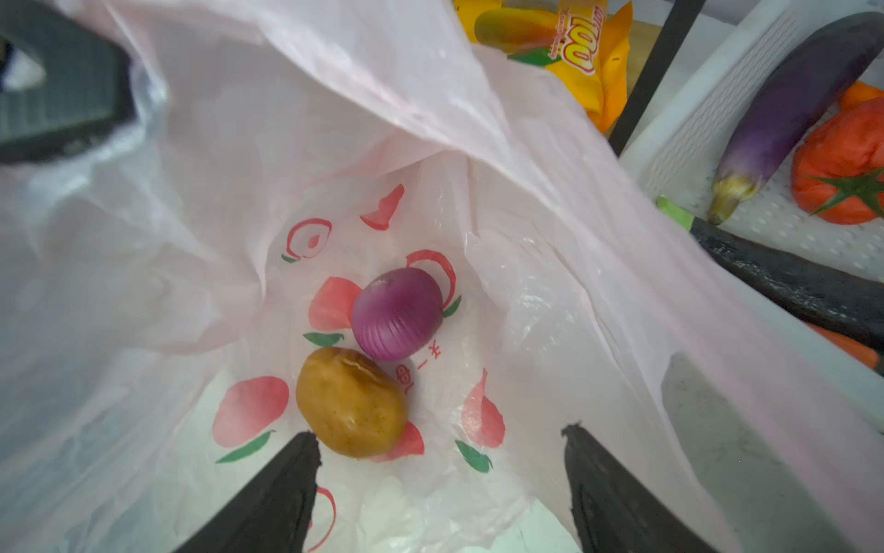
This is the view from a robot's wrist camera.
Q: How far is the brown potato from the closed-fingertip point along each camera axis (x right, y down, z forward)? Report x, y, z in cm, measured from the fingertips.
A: (-5.9, 3.9, 12.5)
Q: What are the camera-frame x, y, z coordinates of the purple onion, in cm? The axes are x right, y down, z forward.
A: (-2.8, 3.5, 22.4)
